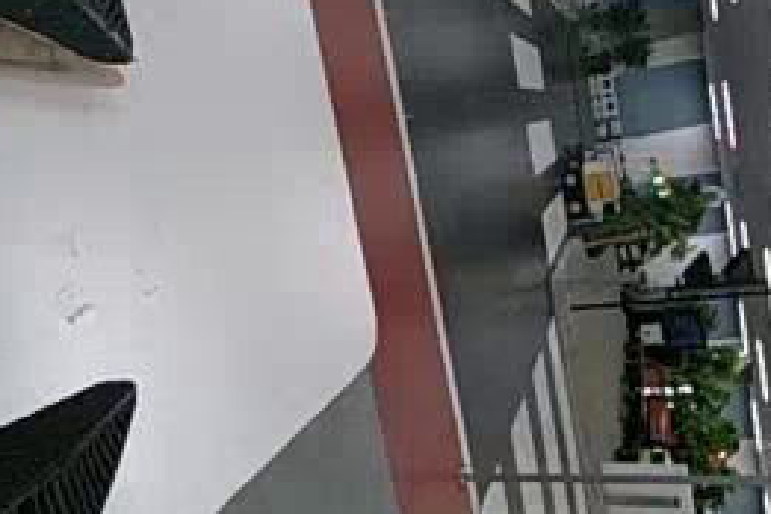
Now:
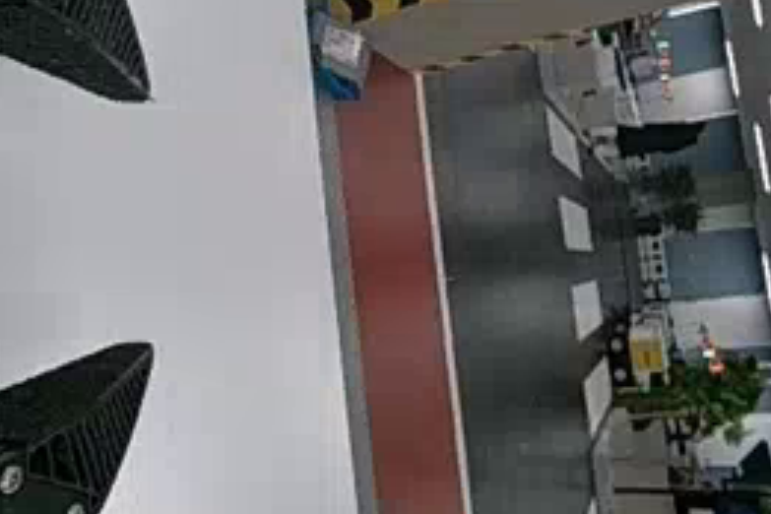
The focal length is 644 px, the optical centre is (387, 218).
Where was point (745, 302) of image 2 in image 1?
[692, 133]
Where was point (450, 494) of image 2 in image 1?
[423, 312]
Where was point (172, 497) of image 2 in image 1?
[213, 161]
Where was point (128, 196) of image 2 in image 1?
out of view
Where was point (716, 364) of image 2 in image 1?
[664, 190]
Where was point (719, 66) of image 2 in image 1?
out of view
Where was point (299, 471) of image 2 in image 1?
[305, 170]
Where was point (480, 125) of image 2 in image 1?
out of view
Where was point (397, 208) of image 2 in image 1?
[351, 46]
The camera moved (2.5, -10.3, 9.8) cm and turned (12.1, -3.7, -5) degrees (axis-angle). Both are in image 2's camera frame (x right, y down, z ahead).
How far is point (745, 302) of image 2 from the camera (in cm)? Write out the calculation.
Match in image 1: (692, 133)
Lens distortion: small
Without the rotation = (692, 133) rotated by (-12.1, 3.7, 5) degrees = (745, 299)
Disparity in y = 299 - 302 = -3 px, too small to triangulate
Depth by eye ≈ 1402.1 cm
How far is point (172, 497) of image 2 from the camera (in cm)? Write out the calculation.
Match in image 1: (213, 161)
Lens distortion: small
Without the rotation = (213, 161) rotated by (-12.1, 3.7, 5) degrees = (256, 284)
Disparity in y = 284 - 497 = -213 px
Pixels from centre = 284 - 218 = 66 px
Depth = (focal length · move down - pixels from centre · move ahead) / disparity = (644 · (-10.3) - 66 · 9.8) / (-213) = (-6633.2 - 646.8) / (-213) = -7280 / (-213) = 34.2 cm
